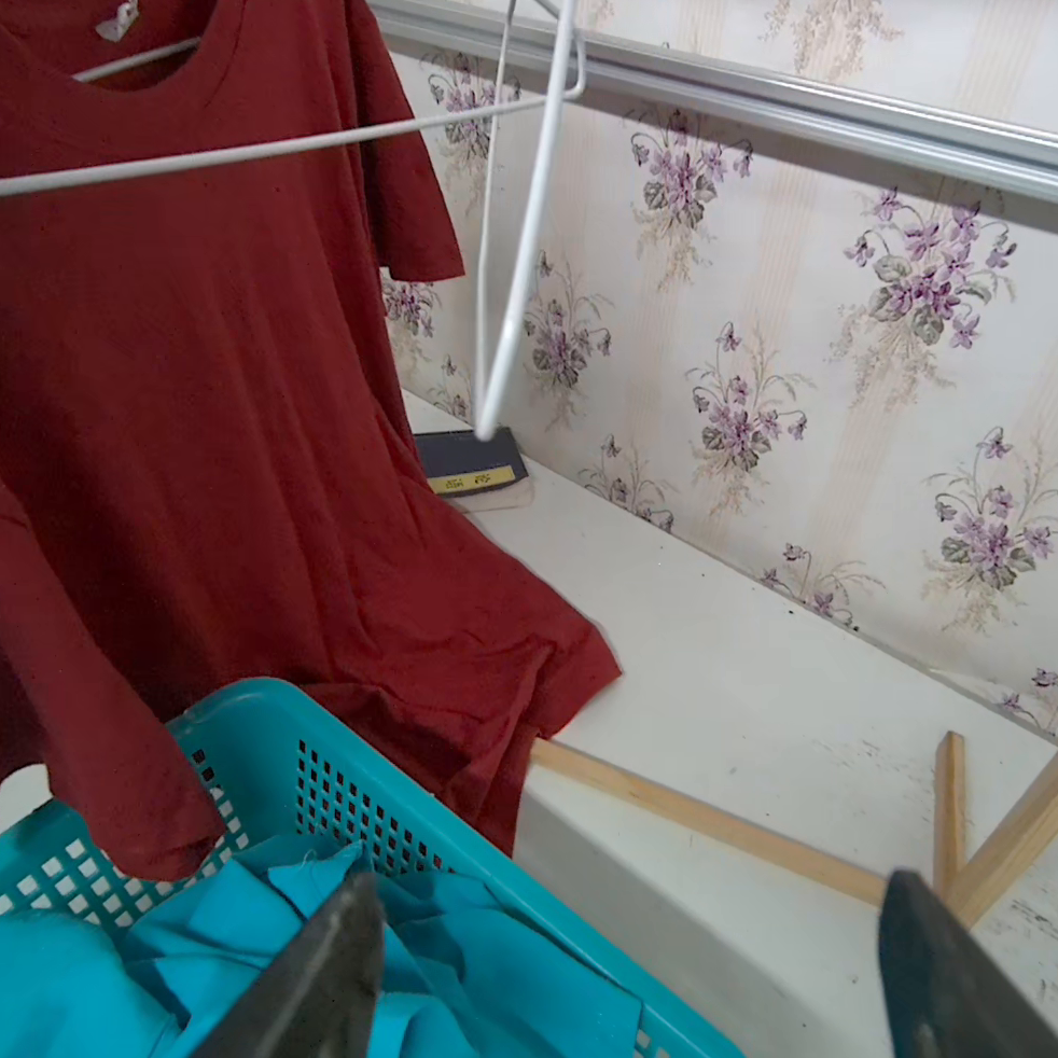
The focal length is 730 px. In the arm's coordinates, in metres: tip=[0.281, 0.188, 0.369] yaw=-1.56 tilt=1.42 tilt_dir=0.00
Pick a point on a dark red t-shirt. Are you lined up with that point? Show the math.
Dark red t-shirt: pixel (103, 455)
Going straight down, the gripper lands: below the picture
Offset right in the picture: about -0.232 m
Offset up in the picture: about 0.229 m
Picture right, in the arm's axes = (cos(yaw), sin(yaw)) = (cos(-1.56), sin(-1.56)) = (0.011, -1.000)
Picture up, in the arm's axes = (-sin(yaw), cos(yaw)) = (1.000, 0.011)
Move = offset right * picture right + offset up * picture up = -0.232 * (0.011, -1.000) + 0.229 * (1.000, 0.011) = (0.226, 0.235) m
Goal = tip + move = (0.281, 0.188) + (0.226, 0.235) = (0.507, 0.423) m
Distance to move = sqrt(0.226^2 + 0.235^2) = 0.326 m
Lined up (within 0.02 m)? 0.326 >= 0.02, so no
